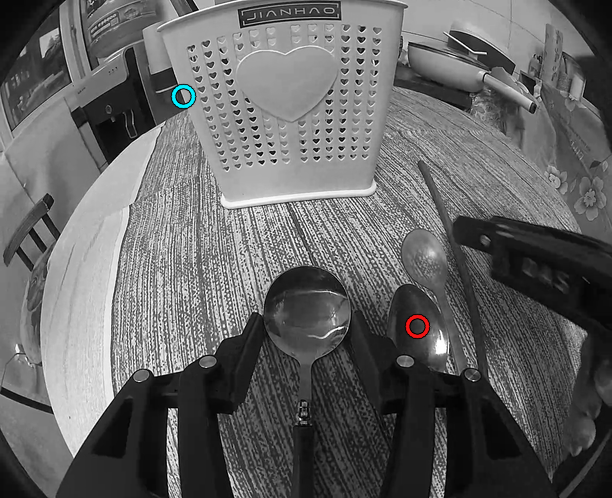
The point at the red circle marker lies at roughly 4.1 inches from the camera.
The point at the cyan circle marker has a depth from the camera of 4.1 inches.
